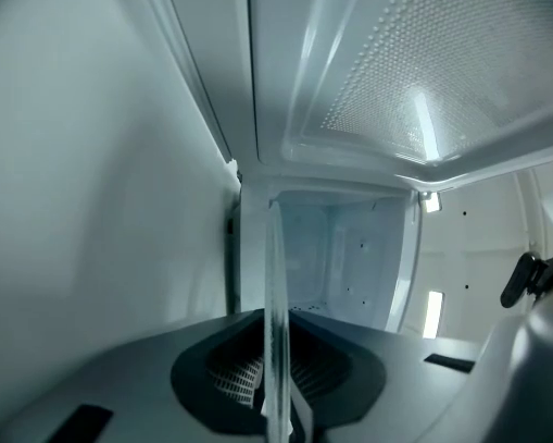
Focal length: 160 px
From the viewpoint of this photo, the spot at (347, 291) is 13.1 inches away.
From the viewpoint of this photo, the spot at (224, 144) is 3.9 inches away.
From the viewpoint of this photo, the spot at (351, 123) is 3.3 inches away.
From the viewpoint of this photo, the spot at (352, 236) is 13.0 inches away.
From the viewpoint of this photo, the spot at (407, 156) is 4.2 inches away.
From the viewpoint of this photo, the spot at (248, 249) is 6.3 inches away.
